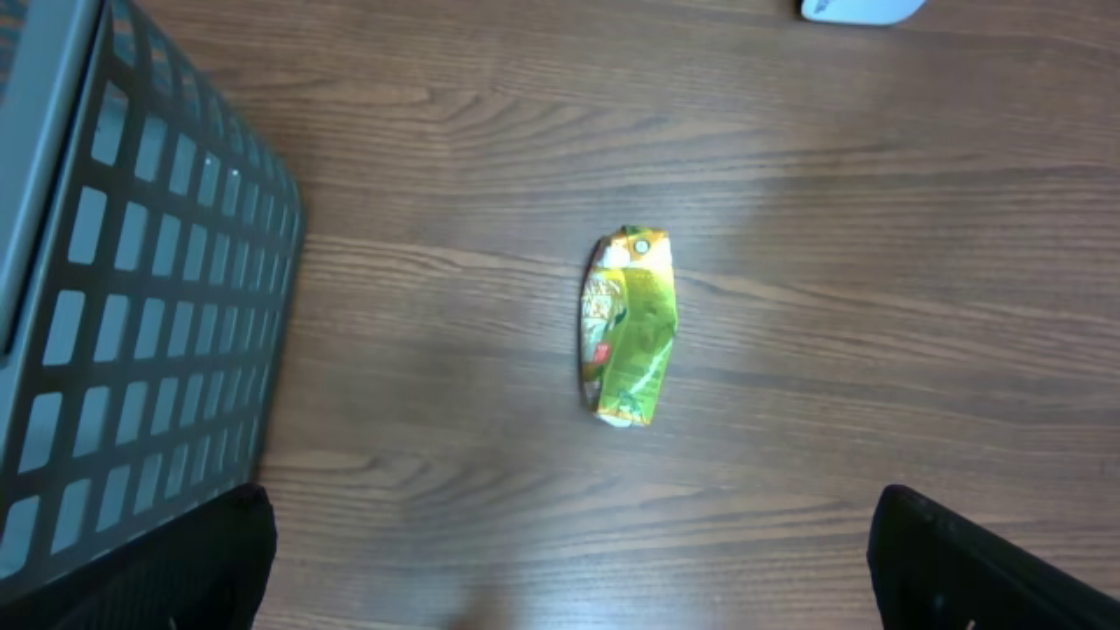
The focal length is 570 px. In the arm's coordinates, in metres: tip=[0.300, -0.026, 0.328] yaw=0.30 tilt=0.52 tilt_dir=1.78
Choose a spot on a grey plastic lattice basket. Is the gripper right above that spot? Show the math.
Grey plastic lattice basket: at (153, 216)
Going straight down, the gripper lands at: (536, 389)
Offset right in the picture: about -0.159 m
Offset up in the picture: about 0.081 m
Picture right, in the arm's axes = (cos(yaw), sin(yaw)) = (cos(0.30), sin(0.30)) = (0.955, 0.296)
Picture up, in the arm's axes = (-sin(yaw), cos(yaw)) = (-0.296, 0.955)
Move = offset right * picture right + offset up * picture up = -0.159 * (0.955, 0.296) + 0.081 * (-0.296, 0.955) = (-0.176, 0.030) m
Goal = tip + move = (0.300, -0.026) + (-0.176, 0.030) = (0.124, 0.004) m
Length of the move = sqrt((-0.176)^2 + 0.030^2) = 0.179 m
Lined up (within 0.02 m)? 0.179 >= 0.02, so no
